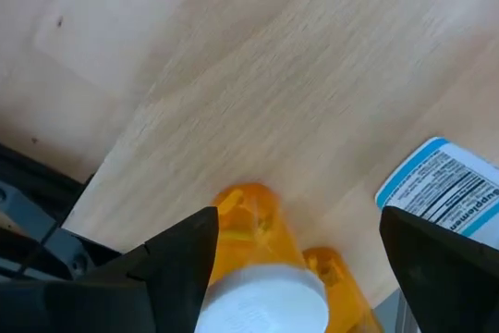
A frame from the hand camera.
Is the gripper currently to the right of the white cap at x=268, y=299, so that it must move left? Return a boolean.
True

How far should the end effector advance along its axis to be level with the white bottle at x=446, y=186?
Something like 0.022 metres.

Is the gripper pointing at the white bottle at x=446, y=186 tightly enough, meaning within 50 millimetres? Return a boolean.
False

